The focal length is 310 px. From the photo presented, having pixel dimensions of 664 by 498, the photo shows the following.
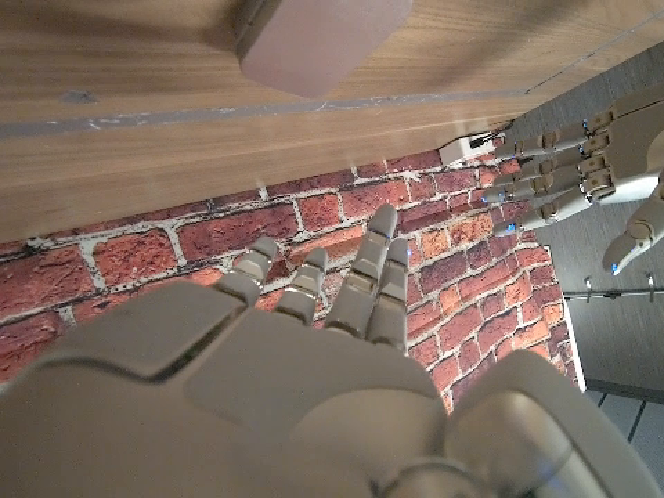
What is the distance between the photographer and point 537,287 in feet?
2.960

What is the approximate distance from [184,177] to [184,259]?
0.462 ft

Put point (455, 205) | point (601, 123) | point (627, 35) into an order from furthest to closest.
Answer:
point (455, 205) → point (627, 35) → point (601, 123)

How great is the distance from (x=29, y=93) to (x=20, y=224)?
0.807ft

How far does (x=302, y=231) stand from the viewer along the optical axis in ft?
1.887

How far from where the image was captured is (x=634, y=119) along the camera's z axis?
236 mm

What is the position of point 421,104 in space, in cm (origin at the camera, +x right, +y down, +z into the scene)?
(12.2, -17.9, 40.4)

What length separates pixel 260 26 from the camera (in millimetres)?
158

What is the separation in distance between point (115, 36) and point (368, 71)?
179 mm

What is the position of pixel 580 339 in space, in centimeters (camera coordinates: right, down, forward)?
(163.3, 55.0, 178.6)

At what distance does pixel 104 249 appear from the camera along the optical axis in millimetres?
448

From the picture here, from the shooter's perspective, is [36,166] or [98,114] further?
[36,166]

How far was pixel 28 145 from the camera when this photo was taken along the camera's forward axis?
237mm

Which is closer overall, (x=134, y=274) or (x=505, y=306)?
(x=134, y=274)

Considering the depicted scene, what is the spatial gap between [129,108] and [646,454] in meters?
2.194

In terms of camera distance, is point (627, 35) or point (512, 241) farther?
point (512, 241)

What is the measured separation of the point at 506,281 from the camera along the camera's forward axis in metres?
0.835

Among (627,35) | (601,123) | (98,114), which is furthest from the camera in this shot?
(627,35)

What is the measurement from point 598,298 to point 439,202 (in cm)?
163.3

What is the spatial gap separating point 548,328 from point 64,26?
3.807ft

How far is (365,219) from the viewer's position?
648 mm

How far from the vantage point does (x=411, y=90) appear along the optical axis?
0.347 meters

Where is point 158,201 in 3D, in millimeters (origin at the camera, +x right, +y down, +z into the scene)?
(-220, -56, 440)
